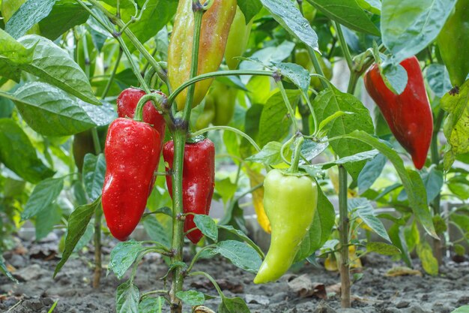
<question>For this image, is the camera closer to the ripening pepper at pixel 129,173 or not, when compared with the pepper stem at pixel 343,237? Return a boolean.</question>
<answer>True</answer>
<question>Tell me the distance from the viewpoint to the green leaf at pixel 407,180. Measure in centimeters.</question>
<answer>91.9</answer>
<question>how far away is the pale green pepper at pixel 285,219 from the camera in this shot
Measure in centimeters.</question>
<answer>86.1</answer>
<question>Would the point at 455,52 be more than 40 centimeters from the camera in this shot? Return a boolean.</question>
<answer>True</answer>
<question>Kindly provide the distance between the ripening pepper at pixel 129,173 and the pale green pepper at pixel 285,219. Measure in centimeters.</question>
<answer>16.6</answer>
